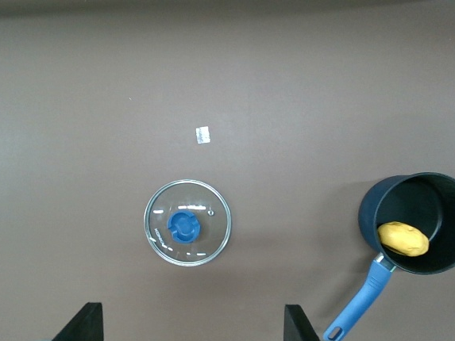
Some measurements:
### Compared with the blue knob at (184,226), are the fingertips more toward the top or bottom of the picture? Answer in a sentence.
The fingertips are nearer the bottom of the picture than the blue knob at (184,226).

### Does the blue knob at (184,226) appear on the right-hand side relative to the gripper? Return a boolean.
false

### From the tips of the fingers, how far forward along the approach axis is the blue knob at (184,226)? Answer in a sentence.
The blue knob at (184,226) lies ahead of the gripper tips, along the gripper axis, by 393 mm.

